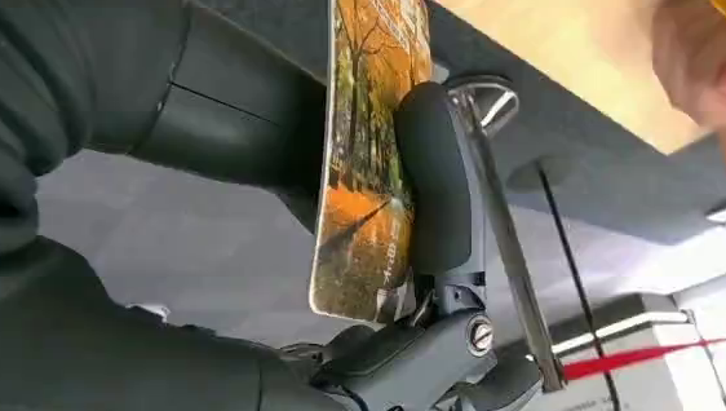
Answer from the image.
Which is nearest the camera out of point <319, 40> and point <62, 179>?
Of the two, point <319, 40> and point <62, 179>, the one nearest the camera is point <319, 40>.
Check: point <52, 204> nearer than 3 m to camera? (Y/N)
Y.
distance from camera to point <101, 259>? Use meters.
The z-distance from the camera to point <101, 259> is 2.29 m.
Say how far point <62, 179> is from point <319, 40>. Use meters.
The 3D distance between point <62, 179> and point <319, 40> comes to 0.89 m.
Kindly provide the distance between point <101, 259> and point <52, 204>. Use meters.
The actual distance between point <101, 259> and point <52, 204> is close to 0.50 m.
